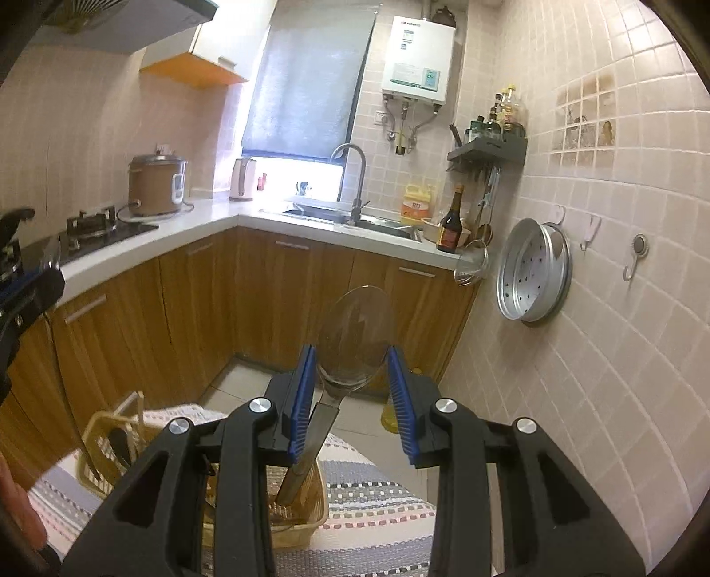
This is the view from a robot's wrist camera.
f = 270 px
From this vantage point, how far off is pixel (582,241)? Tell me briefly.
420 millimetres, roughly.
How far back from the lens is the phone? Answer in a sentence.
I can't answer that: there isn't a phone in the photo.
Pixel (458,312) — depth? Tell me briefly.
1073 millimetres from the camera.
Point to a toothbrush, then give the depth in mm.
The camera can't see the toothbrush from here.
Estimate how far from the lens the round steamer tray is. Tell me briefly.
Depth: 623 millimetres.
